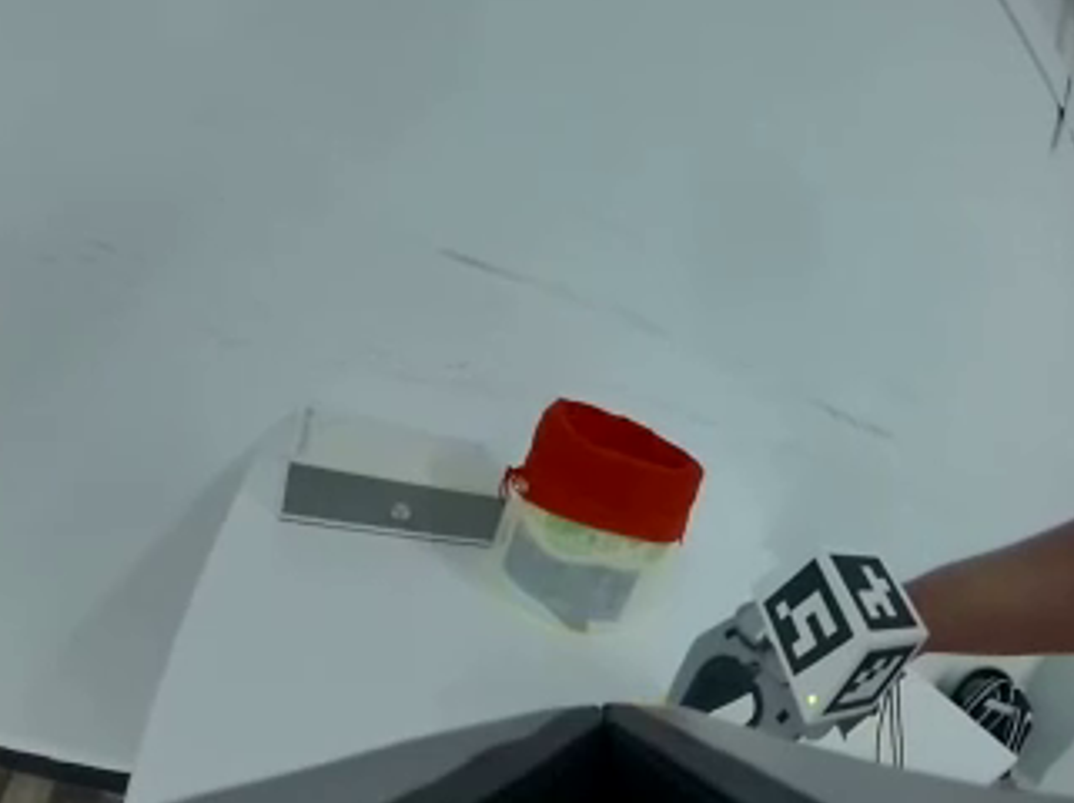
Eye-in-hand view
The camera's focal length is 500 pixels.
Would you mind estimating how wide the red-lined container at pixel (x=597, y=506) is, in cm? Number only.

17

